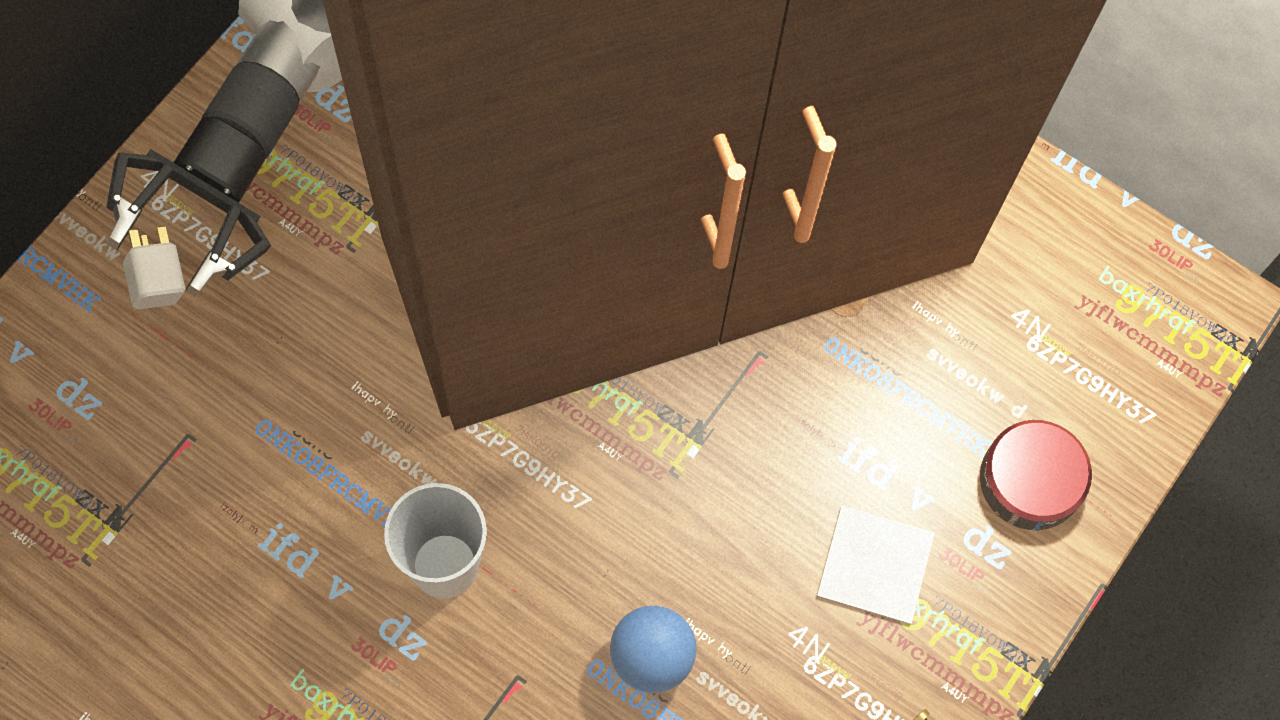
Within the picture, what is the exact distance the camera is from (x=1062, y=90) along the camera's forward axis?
221.8 cm

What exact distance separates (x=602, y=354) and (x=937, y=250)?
0.288 m

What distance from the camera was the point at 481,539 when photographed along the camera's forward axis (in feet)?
4.658

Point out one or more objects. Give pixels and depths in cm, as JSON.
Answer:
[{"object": "can", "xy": [1035, 474], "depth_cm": 151.6}, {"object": "ball", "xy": [653, 649], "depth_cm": 142.9}]

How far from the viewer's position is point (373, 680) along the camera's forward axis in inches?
58.31

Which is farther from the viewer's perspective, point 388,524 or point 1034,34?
point 388,524

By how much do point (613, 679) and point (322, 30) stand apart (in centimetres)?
57.3

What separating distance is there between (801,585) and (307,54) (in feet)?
1.924

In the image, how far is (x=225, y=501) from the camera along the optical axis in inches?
60.06

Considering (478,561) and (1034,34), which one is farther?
(478,561)

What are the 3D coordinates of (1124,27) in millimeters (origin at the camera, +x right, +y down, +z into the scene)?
(521, -357, 2046)

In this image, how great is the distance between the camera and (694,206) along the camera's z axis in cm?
128.2

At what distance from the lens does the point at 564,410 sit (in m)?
1.559

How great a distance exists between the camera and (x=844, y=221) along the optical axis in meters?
1.409

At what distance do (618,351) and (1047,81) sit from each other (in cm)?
40.6

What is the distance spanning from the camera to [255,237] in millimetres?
1522

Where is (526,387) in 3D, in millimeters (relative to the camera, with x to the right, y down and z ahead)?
(-90, 22, 1509)

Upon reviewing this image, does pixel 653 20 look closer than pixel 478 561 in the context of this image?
Yes
